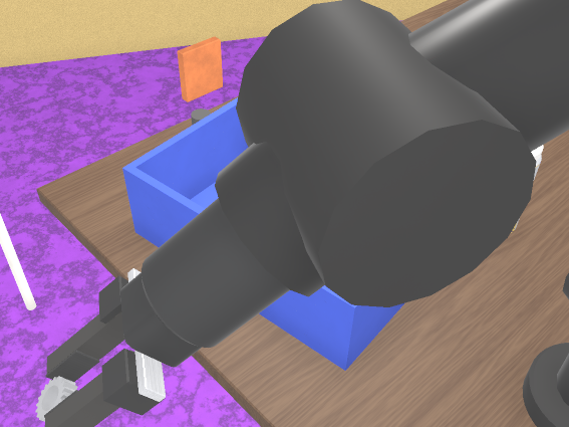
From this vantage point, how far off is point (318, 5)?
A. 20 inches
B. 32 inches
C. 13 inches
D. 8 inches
C. 13 inches
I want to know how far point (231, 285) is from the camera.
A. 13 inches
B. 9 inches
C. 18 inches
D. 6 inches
A. 13 inches
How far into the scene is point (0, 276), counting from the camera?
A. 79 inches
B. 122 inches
A. 79 inches
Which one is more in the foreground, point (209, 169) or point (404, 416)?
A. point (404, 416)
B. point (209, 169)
A. point (404, 416)
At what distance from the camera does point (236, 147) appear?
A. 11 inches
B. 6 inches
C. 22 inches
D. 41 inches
D. 41 inches
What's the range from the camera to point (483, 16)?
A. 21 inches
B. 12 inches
B. 12 inches
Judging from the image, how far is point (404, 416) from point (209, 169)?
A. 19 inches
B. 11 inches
A. 19 inches
